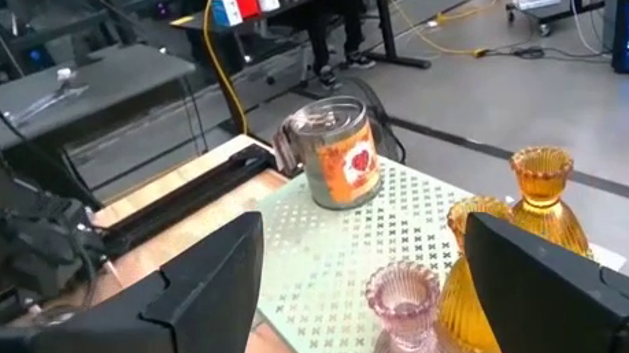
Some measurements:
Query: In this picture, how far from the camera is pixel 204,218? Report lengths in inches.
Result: 29.6 inches
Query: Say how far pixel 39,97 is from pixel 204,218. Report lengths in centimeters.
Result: 63.0 centimeters
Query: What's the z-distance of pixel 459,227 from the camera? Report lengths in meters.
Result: 0.258 meters
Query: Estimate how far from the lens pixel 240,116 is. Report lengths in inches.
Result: 106.4 inches
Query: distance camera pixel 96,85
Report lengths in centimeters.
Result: 110.0 centimeters
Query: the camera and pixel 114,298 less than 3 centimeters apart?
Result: No
